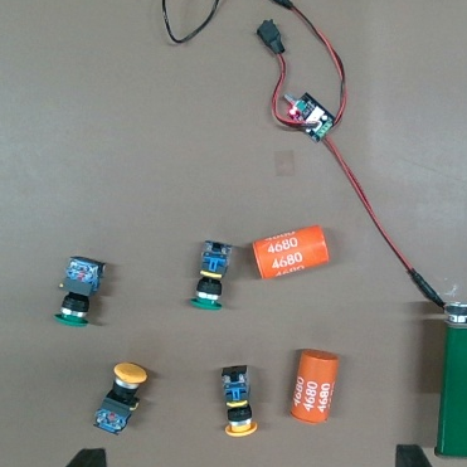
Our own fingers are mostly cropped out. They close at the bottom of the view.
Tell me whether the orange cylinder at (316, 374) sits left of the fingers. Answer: No
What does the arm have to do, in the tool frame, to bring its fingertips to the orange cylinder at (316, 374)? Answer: Right 45 mm / down 92 mm / forward 398 mm
